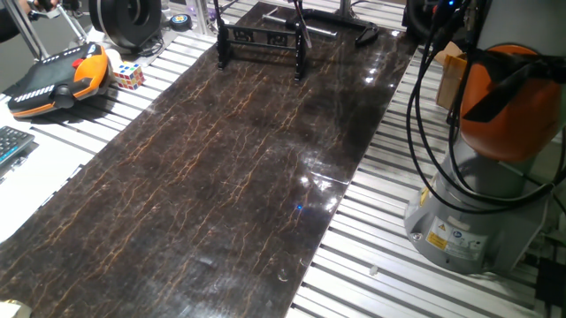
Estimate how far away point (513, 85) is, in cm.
46.8
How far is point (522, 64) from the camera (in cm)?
45.8
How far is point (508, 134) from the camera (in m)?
0.488
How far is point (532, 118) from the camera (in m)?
0.470
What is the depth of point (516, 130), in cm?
48.2
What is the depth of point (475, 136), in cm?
51.7
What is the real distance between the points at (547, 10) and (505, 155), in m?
0.169
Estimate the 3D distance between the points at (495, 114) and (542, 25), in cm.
10.6
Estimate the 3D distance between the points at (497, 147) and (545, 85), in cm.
8.8
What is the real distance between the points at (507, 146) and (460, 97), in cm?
8.6
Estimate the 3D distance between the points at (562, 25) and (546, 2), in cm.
3.0
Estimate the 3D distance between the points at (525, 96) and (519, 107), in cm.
1.3
